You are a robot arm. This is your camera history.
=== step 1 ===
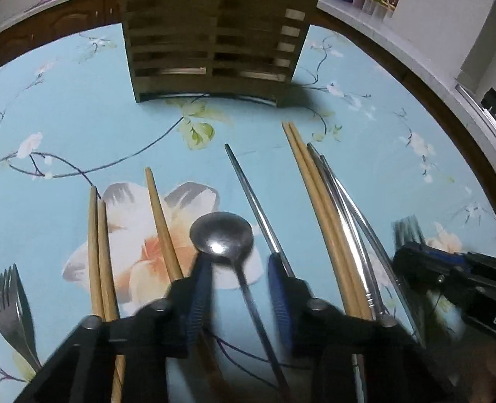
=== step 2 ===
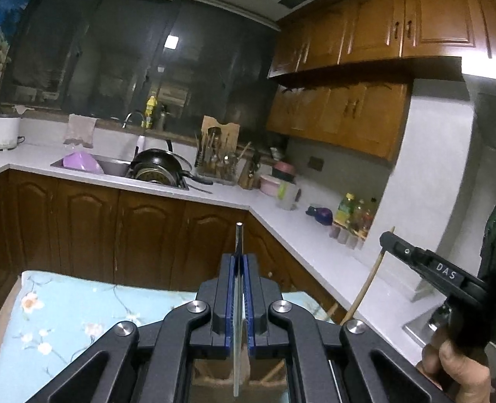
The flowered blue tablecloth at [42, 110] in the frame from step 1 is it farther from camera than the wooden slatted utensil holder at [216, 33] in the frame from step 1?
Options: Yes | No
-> Yes
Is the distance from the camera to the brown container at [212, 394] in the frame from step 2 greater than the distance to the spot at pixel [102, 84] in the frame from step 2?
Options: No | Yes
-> No
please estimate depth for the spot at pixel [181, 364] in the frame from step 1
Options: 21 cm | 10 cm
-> 10 cm
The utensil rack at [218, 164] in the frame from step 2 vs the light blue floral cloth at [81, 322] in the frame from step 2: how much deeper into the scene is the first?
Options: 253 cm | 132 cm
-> 132 cm
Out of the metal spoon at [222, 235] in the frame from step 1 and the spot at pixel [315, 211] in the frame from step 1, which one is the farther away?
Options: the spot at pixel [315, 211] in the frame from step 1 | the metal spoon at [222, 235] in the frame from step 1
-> the spot at pixel [315, 211] in the frame from step 1
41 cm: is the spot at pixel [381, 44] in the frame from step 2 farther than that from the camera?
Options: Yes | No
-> Yes
